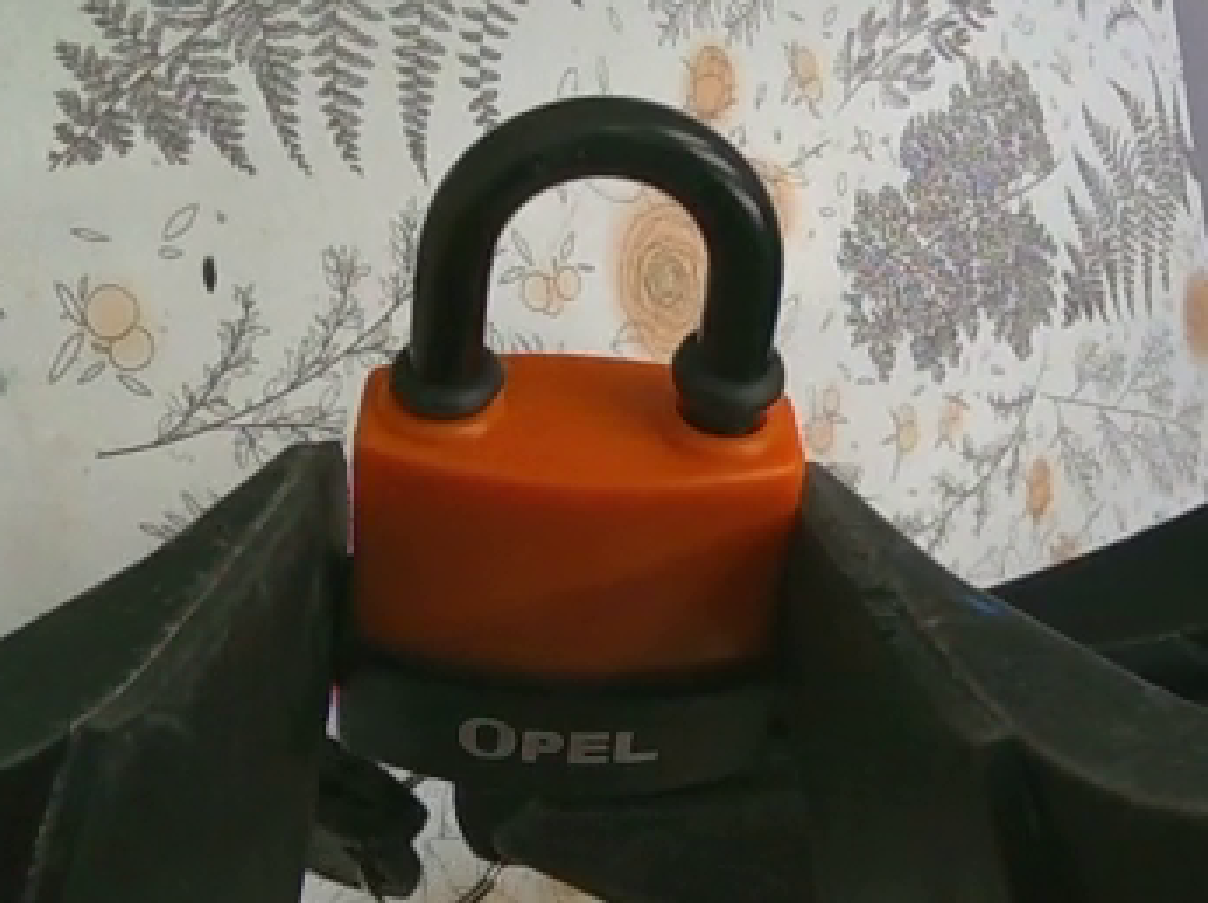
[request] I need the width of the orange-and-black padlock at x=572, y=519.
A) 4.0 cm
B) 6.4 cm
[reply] A) 4.0 cm
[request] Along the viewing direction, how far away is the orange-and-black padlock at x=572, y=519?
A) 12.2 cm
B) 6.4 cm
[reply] A) 12.2 cm
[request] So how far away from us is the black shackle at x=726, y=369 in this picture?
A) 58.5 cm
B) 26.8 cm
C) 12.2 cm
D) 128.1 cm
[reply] C) 12.2 cm
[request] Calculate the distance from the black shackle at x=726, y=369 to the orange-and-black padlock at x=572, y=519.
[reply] 1.9 cm
